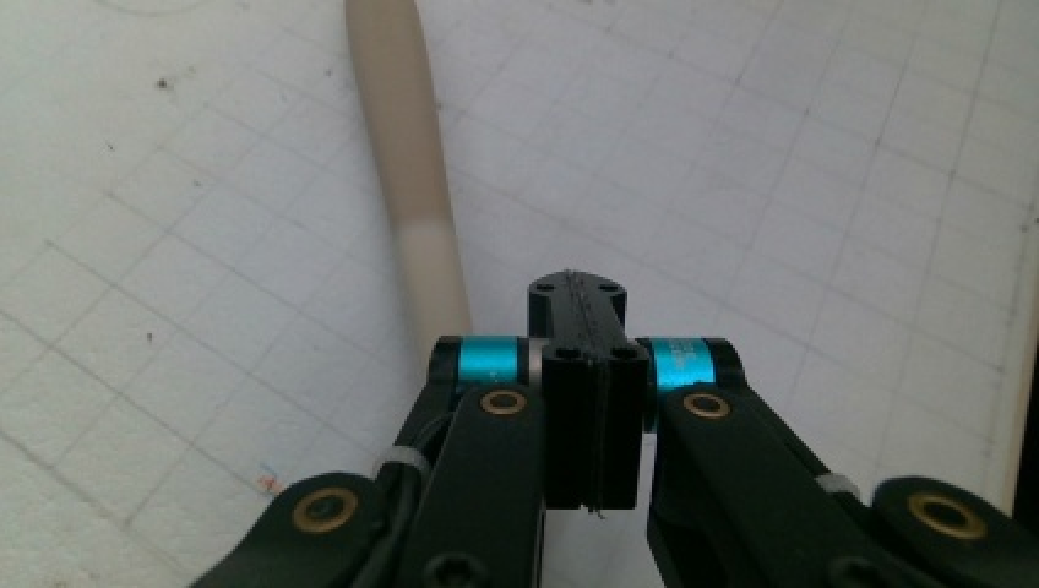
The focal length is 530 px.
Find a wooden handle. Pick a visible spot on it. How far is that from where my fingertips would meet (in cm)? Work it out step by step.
Where the fingertips would meet: at (565, 328), depth ≈ 11.4 cm
Wooden handle: at (383, 25), depth ≈ 17.2 cm
Ahead = object depth − fingertip depth = 17.2 − 11.4 = 5.8 cm
Right of the fingertips ≈ -5.4 cm
Down from the fingertips ≈ -9.4 cm
Total distance = √(ahead² + right² + down²) = √(5.8² + (-5.4)² + (-9.4)²) = 12.3 cm
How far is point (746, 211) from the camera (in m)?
0.157
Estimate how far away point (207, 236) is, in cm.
14.8
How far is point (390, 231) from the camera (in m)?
0.150
